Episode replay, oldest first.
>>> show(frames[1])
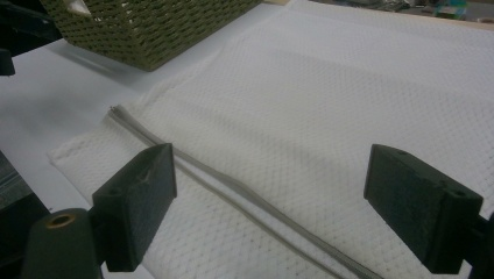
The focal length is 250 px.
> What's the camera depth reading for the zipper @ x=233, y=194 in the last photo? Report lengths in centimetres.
About 21.2 centimetres.
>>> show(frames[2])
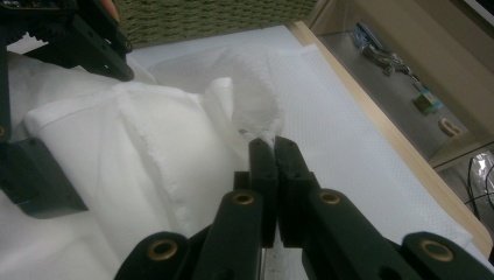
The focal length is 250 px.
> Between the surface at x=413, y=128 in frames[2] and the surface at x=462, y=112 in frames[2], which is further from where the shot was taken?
The surface at x=413, y=128 in frames[2].
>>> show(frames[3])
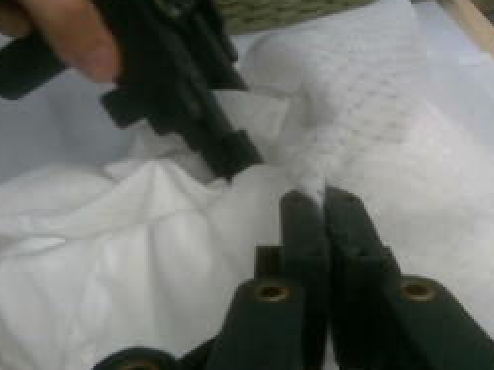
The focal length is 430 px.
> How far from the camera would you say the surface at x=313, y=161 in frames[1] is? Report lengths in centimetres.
About 22.5 centimetres.
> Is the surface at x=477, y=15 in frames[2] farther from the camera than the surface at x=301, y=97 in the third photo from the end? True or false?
True.
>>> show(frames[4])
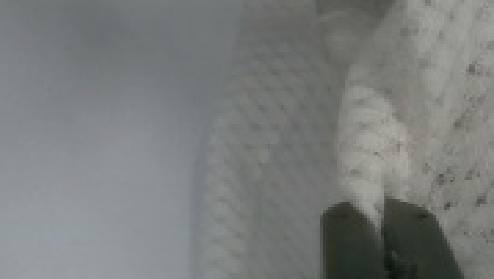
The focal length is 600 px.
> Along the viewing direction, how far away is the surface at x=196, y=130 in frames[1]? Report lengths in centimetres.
About 27.2 centimetres.
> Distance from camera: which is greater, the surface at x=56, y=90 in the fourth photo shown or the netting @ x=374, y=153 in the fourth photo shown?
The surface at x=56, y=90 in the fourth photo shown.
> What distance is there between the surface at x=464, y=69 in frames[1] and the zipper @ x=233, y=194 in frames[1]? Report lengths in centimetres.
About 29.3 centimetres.
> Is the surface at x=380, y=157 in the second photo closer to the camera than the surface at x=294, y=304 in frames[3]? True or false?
False.
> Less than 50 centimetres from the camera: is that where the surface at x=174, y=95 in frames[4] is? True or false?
True.
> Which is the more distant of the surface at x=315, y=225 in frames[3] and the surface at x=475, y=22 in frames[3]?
The surface at x=475, y=22 in frames[3].
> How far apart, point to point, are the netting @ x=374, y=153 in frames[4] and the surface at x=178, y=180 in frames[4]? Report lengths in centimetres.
About 9.4 centimetres.
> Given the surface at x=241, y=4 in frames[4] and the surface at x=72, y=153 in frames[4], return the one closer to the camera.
The surface at x=72, y=153 in frames[4].
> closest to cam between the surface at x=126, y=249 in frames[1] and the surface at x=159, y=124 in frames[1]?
The surface at x=126, y=249 in frames[1].
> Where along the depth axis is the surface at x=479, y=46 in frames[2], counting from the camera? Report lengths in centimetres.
About 119.5 centimetres.
